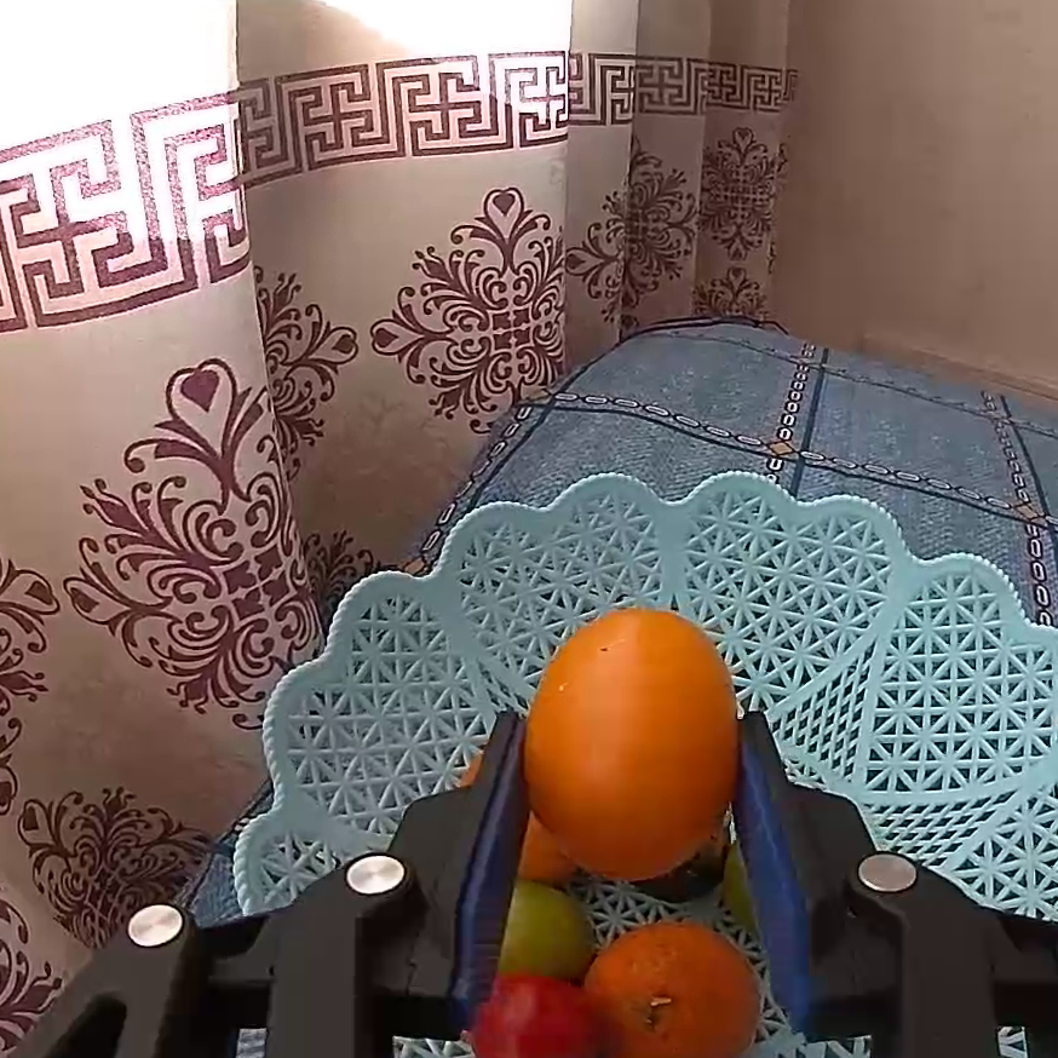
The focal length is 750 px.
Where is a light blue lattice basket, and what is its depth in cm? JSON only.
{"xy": [907, 686], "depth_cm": 21.6}
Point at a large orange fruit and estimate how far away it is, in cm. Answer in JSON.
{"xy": [631, 719], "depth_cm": 10.5}
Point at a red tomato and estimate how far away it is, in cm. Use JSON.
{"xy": [536, 1036], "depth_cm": 12.0}
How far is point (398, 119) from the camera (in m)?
0.297
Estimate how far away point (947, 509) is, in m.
0.318
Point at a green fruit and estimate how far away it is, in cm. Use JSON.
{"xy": [550, 938], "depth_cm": 14.5}
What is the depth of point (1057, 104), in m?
0.820
